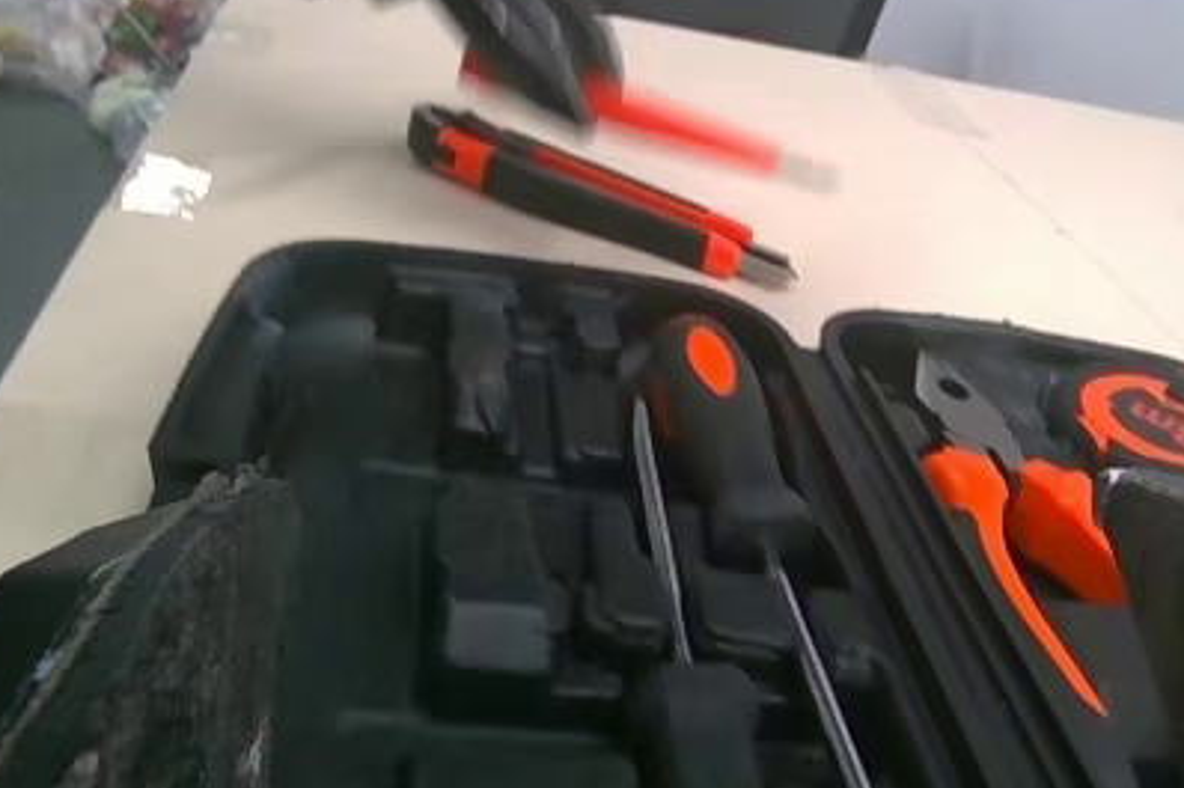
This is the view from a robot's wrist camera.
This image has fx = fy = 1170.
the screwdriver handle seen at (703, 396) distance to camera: 28.3 cm
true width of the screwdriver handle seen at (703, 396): 2.4 cm
